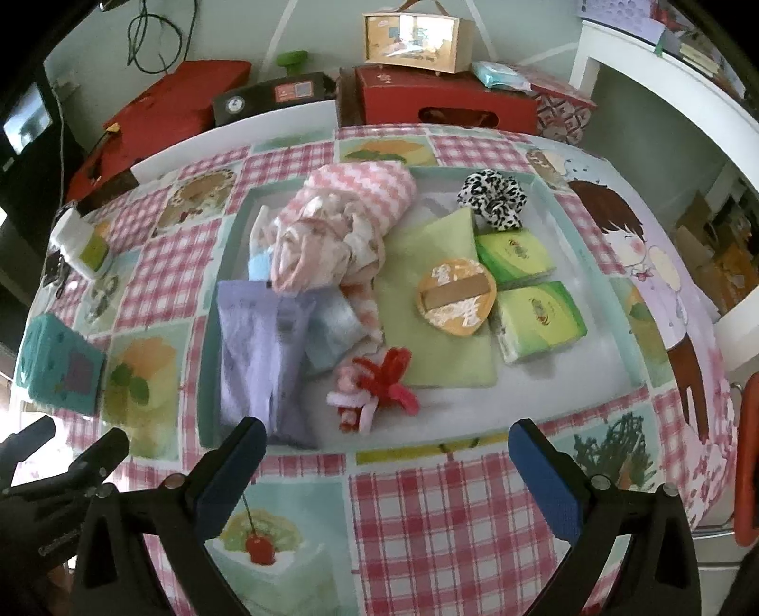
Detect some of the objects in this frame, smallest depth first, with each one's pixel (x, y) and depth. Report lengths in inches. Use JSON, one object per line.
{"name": "purple plastic pouch", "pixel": [263, 330], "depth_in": 5.6}
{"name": "pink patterned cloth", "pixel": [331, 232], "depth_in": 6.2}
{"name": "green tissue packet", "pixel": [526, 321], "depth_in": 6.6}
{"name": "teal rectangular tray", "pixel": [607, 364], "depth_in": 7.0}
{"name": "green cloth", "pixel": [440, 358], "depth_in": 7.1}
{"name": "green tissue packet", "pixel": [511, 257], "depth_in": 7.5}
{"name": "leopard print scrunchie", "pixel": [500, 200], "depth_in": 8.8}
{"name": "red box", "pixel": [386, 94], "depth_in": 14.0}

